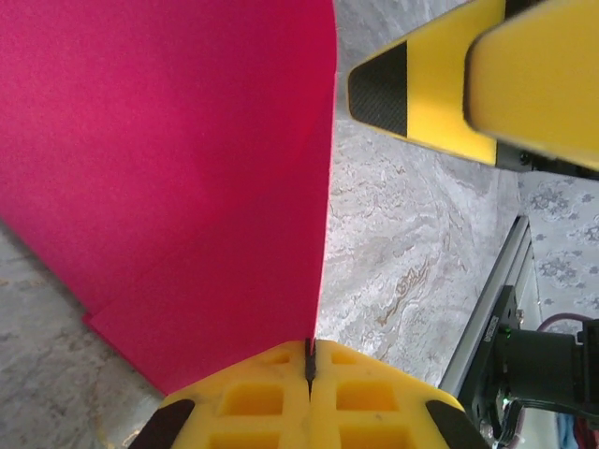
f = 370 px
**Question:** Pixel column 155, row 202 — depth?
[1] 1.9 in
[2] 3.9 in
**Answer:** 2

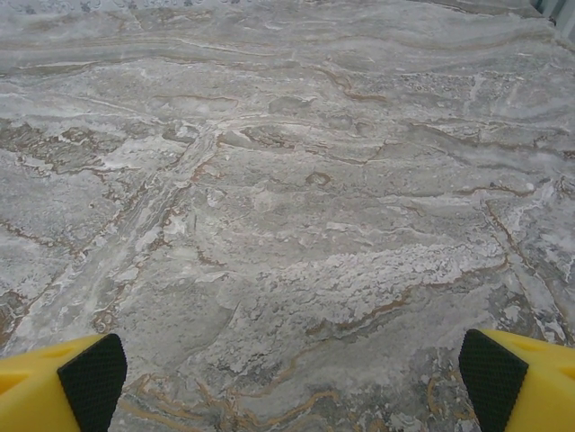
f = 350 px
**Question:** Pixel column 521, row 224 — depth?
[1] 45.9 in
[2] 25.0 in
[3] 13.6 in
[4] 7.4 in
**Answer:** 4

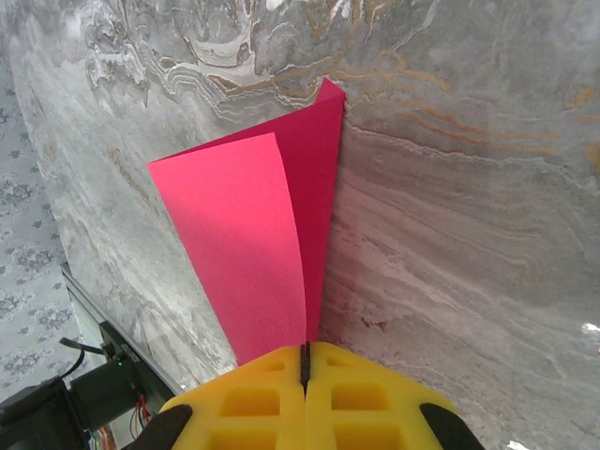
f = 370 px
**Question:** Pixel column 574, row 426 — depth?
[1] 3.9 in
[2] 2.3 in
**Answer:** 1

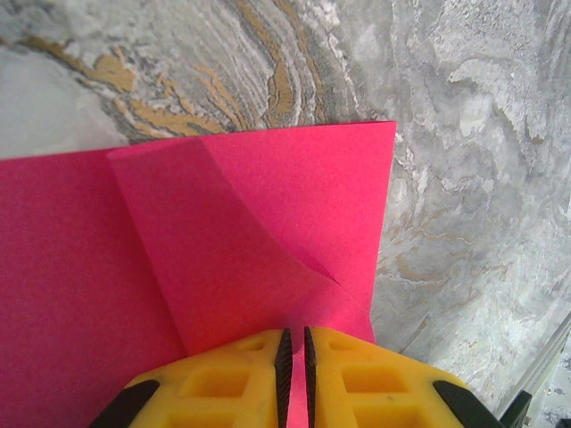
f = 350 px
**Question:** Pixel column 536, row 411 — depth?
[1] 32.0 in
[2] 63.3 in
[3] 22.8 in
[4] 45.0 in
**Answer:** 3

